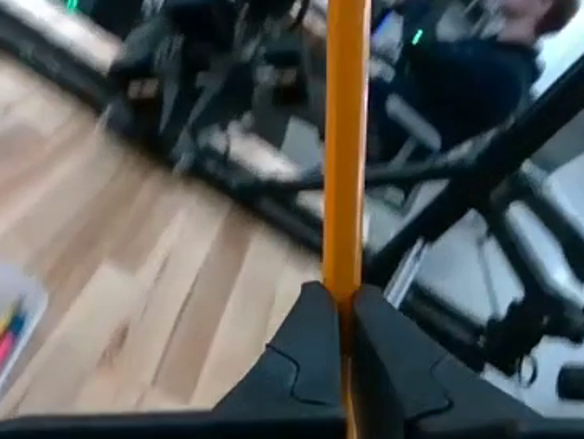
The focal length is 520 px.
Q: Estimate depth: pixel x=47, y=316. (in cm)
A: It's 44.1 centimeters away.
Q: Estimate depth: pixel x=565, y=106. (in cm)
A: It's 54.2 centimeters away.
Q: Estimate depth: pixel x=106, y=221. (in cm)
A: It's 55.0 centimeters away.
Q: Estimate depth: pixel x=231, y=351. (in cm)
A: It's 52.9 centimeters away.
